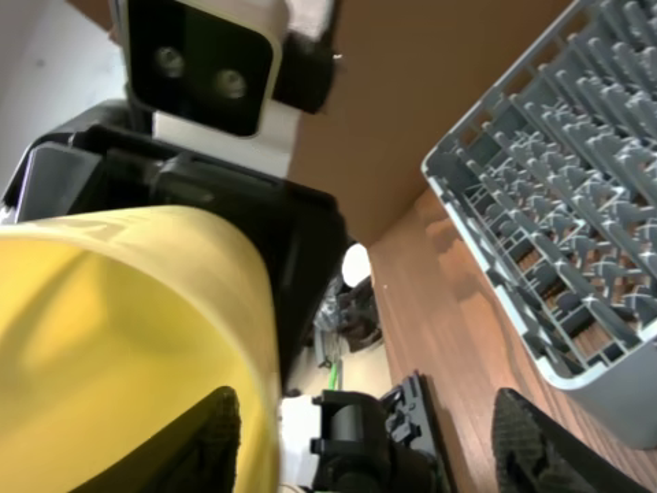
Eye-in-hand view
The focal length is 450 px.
Question: Tell me the depth offset from the point at (294, 326) to the point at (411, 54). I need it in centimeters.
Answer: 62.0 centimeters

Question: I'm wondering how far the point at (477, 76) is from the point at (411, 54). I need it in centimeters.
Answer: 12.5 centimeters

Question: Which object lies further away from the lens, the point at (247, 334) or the point at (477, 76)?
Answer: The point at (477, 76)

Question: Tell me the distance between the point at (404, 412) and the point at (247, 334). I need it in centimeters.
Answer: 49.5 centimeters

